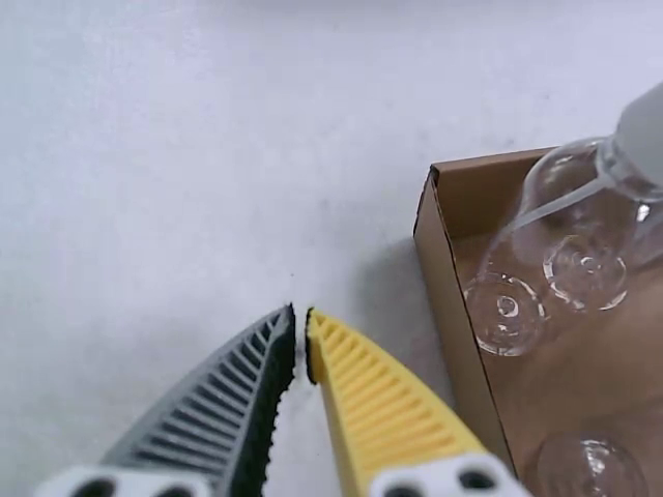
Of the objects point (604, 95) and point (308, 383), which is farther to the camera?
point (604, 95)

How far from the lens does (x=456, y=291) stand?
0.157m

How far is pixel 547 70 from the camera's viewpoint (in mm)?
267

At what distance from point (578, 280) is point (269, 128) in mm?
165

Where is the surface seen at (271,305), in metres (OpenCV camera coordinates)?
(-0.026, 0.024, 0.199)

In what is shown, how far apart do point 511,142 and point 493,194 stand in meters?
0.071

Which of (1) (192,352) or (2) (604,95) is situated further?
(2) (604,95)

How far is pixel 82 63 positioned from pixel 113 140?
67 millimetres

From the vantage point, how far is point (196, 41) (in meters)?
0.282

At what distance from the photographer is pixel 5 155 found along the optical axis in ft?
0.789

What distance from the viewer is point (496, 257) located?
0.677ft

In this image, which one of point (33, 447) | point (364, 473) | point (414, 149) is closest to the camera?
point (364, 473)

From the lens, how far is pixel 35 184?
0.231 meters

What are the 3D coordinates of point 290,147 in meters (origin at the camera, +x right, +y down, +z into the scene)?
(-0.022, -0.053, 0.242)

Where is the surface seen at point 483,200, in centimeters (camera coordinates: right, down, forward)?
(6.1, -2.0, 19.0)

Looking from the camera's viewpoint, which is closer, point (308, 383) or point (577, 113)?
point (308, 383)

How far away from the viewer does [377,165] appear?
0.773 feet

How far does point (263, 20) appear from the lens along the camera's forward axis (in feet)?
0.957

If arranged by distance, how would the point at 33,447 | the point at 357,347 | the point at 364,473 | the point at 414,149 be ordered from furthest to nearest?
the point at 414,149
the point at 33,447
the point at 357,347
the point at 364,473

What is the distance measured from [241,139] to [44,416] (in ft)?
0.498

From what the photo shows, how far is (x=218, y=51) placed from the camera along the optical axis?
27.8cm

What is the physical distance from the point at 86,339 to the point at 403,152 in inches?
6.65
